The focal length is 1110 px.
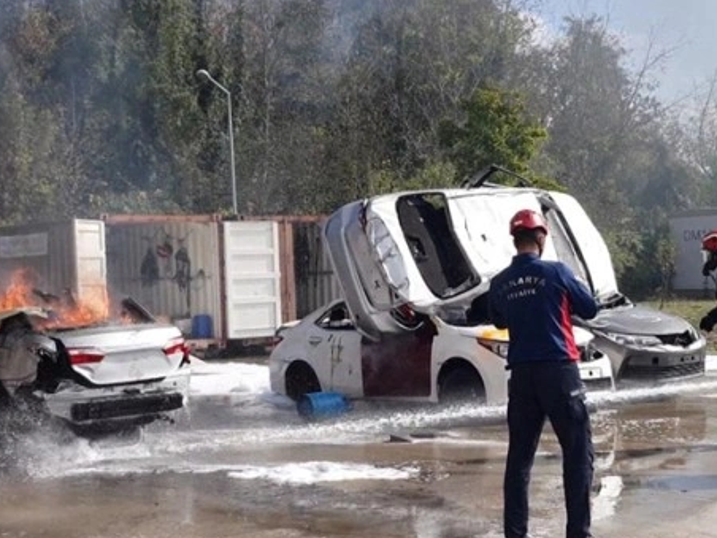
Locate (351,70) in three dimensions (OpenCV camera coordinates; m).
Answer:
(-0.14, -3.99, 22.47)

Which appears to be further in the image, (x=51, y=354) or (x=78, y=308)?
(x=78, y=308)

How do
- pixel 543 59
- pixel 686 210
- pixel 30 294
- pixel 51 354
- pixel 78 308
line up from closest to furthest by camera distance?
pixel 51 354 → pixel 78 308 → pixel 30 294 → pixel 543 59 → pixel 686 210

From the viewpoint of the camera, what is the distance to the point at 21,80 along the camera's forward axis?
16.8 m

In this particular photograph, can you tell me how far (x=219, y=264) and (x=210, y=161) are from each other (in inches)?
356

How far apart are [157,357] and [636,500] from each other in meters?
4.01

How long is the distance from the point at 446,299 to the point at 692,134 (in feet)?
133

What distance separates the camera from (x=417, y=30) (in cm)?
2230

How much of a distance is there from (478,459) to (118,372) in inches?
114

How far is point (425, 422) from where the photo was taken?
33.7ft

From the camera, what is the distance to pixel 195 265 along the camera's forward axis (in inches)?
689

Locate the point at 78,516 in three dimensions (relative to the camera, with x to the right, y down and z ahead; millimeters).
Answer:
(-1780, 1574, 7032)

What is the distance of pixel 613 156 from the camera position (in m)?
27.7

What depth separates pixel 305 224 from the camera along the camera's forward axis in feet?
61.9

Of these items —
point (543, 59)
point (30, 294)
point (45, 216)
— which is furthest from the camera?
point (543, 59)

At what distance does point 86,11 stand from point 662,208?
26017 millimetres

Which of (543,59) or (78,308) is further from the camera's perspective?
(543,59)

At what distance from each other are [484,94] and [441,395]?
1176cm

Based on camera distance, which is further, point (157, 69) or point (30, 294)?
point (157, 69)

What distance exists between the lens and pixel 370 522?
21.5 feet

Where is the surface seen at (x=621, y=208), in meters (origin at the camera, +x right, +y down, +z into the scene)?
(6.62, -1.52, 28.12)

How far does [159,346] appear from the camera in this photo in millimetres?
9001

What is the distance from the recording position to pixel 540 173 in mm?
24491
